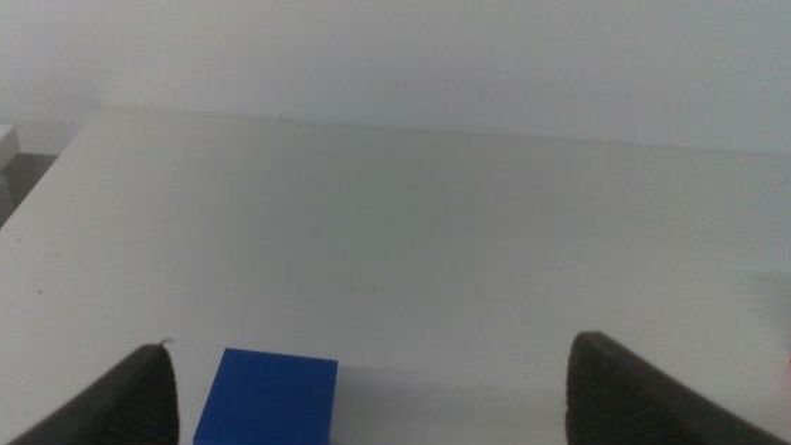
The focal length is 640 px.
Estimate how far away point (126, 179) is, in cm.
50.4
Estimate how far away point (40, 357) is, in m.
0.34
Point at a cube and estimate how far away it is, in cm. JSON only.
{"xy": [267, 411], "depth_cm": 25.7}
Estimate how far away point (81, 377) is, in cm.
33.2
